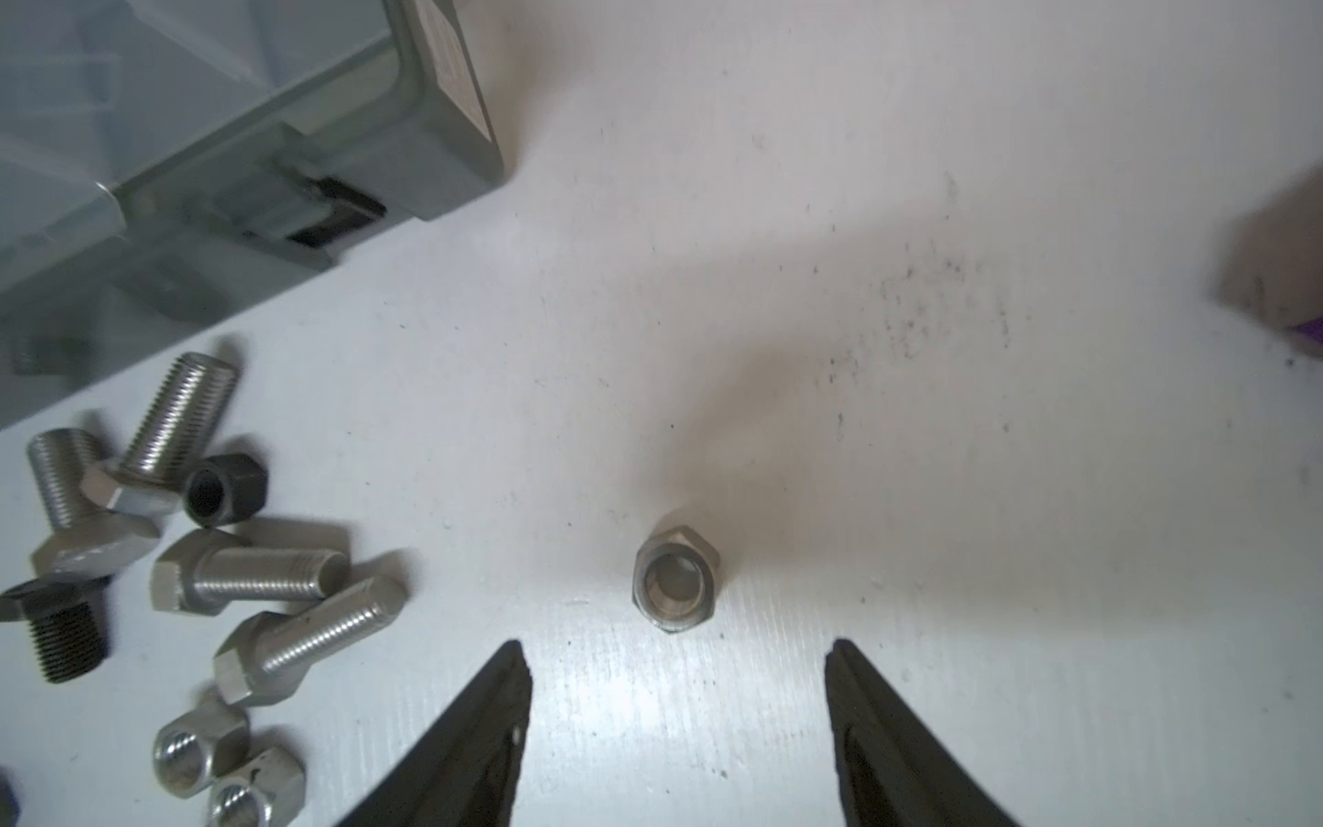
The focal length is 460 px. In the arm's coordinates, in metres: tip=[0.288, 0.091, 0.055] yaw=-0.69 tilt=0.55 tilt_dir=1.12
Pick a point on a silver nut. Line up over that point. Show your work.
Silver nut: pixel (677, 561)
Where the gripper would land: (686, 620)
Error right in the picture ≈ -0.003 m
Error up in the picture ≈ 0.014 m
Picture right, in the arm's axes = (cos(yaw), sin(yaw)) = (cos(-0.69), sin(-0.69)) = (0.771, -0.637)
Picture up, in the arm's axes = (-sin(yaw), cos(yaw)) = (0.637, 0.771)
Move = error right * picture right + error up * picture up = -0.003 * (0.771, -0.637) + 0.014 * (0.637, 0.771) = (0.007, 0.013) m
Target = tip + move = (0.288, 0.091) + (0.007, 0.013) = (0.295, 0.104) m
Length of the move = sqrt(0.007^2 + 0.013^2) = 0.015 m
Already lined up (within 0.02 m)? 0.015 < 0.02, so yes
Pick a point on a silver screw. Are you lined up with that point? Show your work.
Silver screw: pixel (269, 652)
Where the gripper would land: (686, 620)
Error right in the picture ≈ -0.128 m
Error up in the picture ≈ -0.016 m
Picture right, in the arm's axes = (cos(yaw), sin(yaw)) = (cos(-0.69), sin(-0.69)) = (0.771, -0.637)
Picture up, in the arm's axes = (-sin(yaw), cos(yaw)) = (0.637, 0.771)
Move = error right * picture right + error up * picture up = -0.128 * (0.771, -0.637) + (-0.016) * (0.637, 0.771) = (-0.109, 0.069) m
Target = tip + move = (0.288, 0.091) + (-0.109, 0.069) = (0.179, 0.160) m
Length of the move = sqrt((-0.109)^2 + 0.069^2) = 0.129 m
Lined up (within 0.02 m)? 0.129 >= 0.02, so no
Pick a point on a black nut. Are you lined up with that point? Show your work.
Black nut: pixel (227, 484)
Where the gripper would land: (686, 620)
Error right in the picture ≈ -0.154 m
Error up in the picture ≈ 0.031 m
Picture right, in the arm's axes = (cos(yaw), sin(yaw)) = (cos(-0.69), sin(-0.69)) = (0.771, -0.637)
Picture up, in the arm's axes = (-sin(yaw), cos(yaw)) = (0.637, 0.771)
Move = error right * picture right + error up * picture up = -0.154 * (0.771, -0.637) + 0.031 * (0.637, 0.771) = (-0.099, 0.122) m
Target = tip + move = (0.288, 0.091) + (-0.099, 0.122) = (0.189, 0.213) m
Length of the move = sqrt((-0.099)^2 + 0.122^2) = 0.157 m
Lined up (within 0.02 m)? 0.157 >= 0.02, so no
